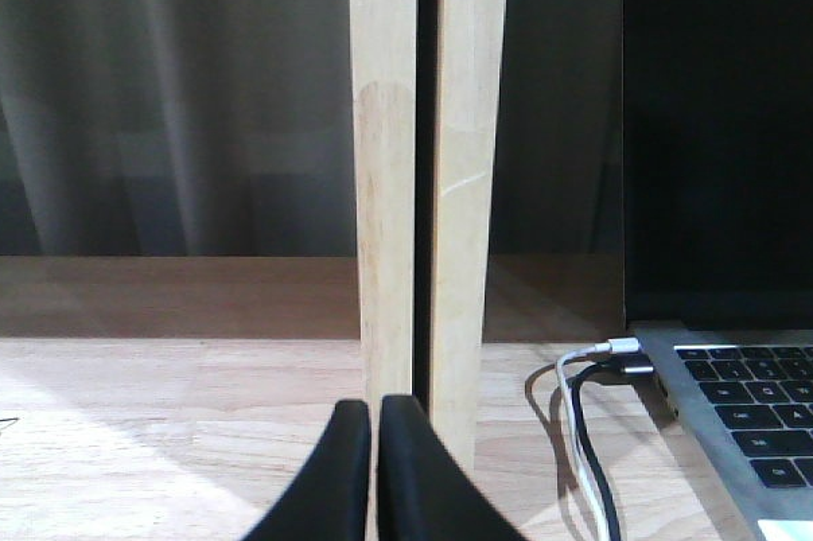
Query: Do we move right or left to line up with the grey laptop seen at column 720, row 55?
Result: right
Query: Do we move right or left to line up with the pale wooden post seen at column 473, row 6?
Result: right
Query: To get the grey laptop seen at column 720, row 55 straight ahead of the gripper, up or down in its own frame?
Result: up
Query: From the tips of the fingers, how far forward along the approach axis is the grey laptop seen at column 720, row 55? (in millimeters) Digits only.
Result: 320
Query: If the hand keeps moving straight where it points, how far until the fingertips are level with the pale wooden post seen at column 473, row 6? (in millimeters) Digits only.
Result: 95
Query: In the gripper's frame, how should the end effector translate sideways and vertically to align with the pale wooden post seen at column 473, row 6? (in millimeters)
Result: right by 28 / up by 74
